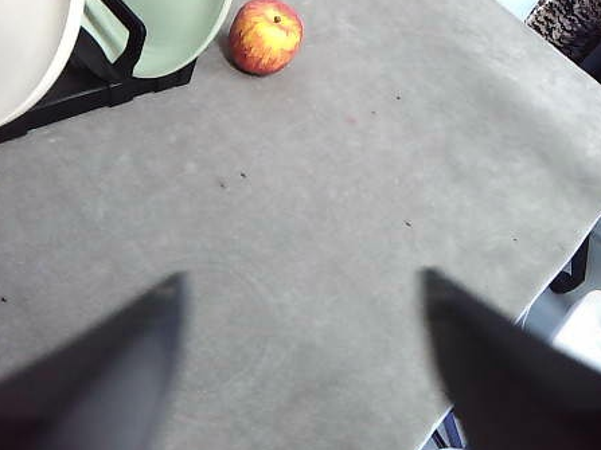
Operator: Width of the apple seen at 265,31 please. No need to be exact.
Robot: 69 millimeters.
Operator: What's the depth to the apple seen at 265,31? No need to be exact.
Robot: 594 millimeters.
